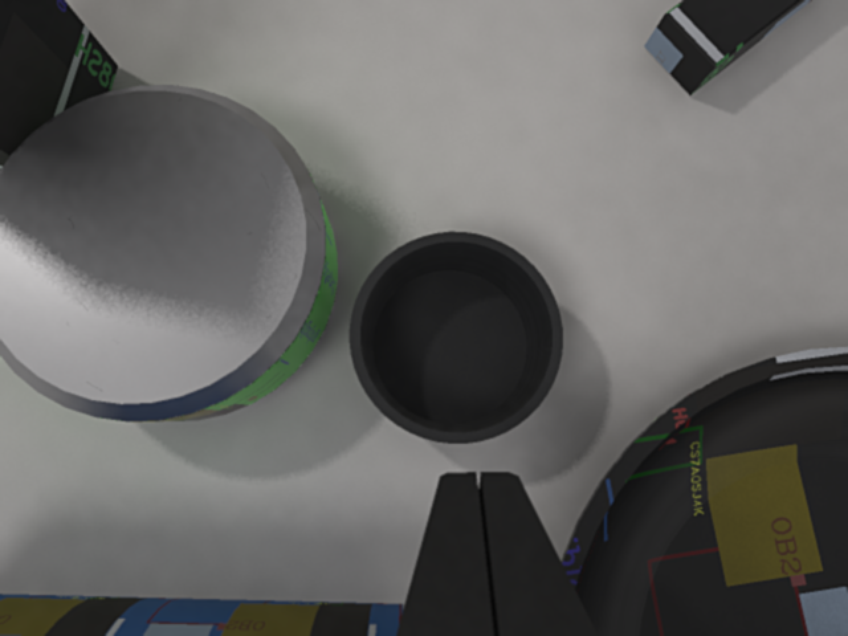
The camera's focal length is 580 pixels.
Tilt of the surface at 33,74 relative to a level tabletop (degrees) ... 90°
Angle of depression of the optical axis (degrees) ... 80°
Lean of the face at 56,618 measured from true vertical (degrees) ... 11°
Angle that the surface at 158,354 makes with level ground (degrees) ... 0°
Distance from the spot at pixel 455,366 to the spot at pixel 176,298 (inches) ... 3.0 in
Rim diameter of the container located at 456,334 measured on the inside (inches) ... 1.9 in
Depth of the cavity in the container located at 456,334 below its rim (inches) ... 0.9 in
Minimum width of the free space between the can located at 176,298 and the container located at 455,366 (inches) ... 0.3 in
